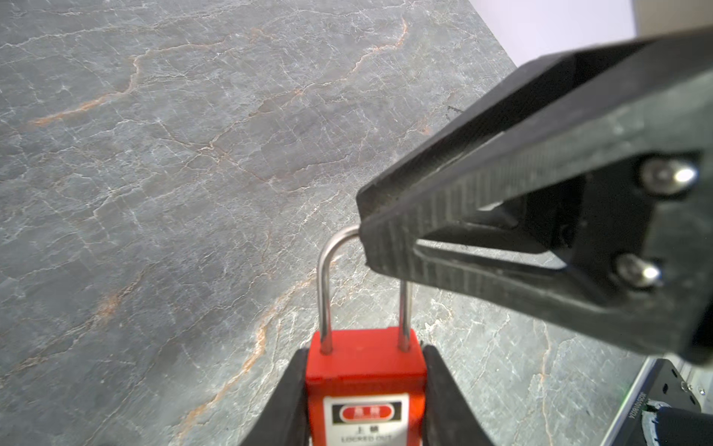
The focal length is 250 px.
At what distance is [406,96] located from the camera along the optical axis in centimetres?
37.3

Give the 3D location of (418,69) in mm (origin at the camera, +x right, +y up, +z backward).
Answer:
(101, 230, -403)

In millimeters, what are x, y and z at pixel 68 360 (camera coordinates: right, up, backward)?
(-199, -89, -179)

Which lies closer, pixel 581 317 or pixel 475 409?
pixel 581 317

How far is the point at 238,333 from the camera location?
8.38 inches

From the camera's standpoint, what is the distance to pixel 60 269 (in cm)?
19.4

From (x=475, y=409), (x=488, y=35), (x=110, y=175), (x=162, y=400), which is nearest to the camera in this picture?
(x=162, y=400)

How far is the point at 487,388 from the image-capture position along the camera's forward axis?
0.26 meters

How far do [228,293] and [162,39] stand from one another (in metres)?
0.28

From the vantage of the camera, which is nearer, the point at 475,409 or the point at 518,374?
the point at 475,409

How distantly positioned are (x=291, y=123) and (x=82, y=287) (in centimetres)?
22.7

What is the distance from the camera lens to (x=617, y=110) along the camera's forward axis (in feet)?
0.14

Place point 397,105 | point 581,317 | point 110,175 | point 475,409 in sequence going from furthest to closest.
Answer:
point 397,105 > point 475,409 > point 110,175 > point 581,317

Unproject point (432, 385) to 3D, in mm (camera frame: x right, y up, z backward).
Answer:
(22, -45, -75)

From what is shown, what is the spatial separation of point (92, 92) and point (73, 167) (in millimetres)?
77

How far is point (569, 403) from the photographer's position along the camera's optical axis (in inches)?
11.08

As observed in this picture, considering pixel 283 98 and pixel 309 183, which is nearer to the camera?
pixel 309 183

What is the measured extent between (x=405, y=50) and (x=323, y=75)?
163 mm

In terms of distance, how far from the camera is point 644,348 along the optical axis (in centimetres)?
6.0

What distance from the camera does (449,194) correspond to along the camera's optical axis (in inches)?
2.38

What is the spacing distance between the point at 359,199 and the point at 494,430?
0.29 metres

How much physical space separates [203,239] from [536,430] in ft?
1.23

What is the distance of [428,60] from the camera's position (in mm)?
418
